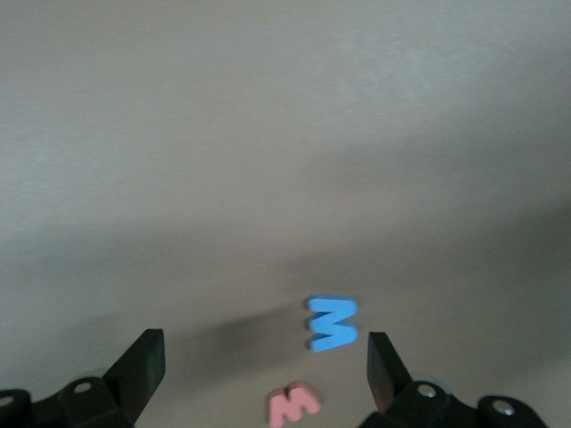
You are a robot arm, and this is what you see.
Query: How much distance separates the camera from the spot at pixel 418,279?
Result: 24.1 cm.
Query: Using depth, how far is the spot at pixel 459,271 from the spot at pixel 418,279?
Result: 3.1 cm.
Query: Distance of the spot at pixel 101,309 from the lens?
Result: 22.2 cm.
Query: How far is the spot at pixel 101,309 away from the spot at pixel 489,262?
Result: 26.6 cm.
Query: When you look at this picture and think about how far things are from the camera, which would you say is nearer, the spot at pixel 219,114 or the spot at pixel 489,262?
Result: The spot at pixel 219,114.
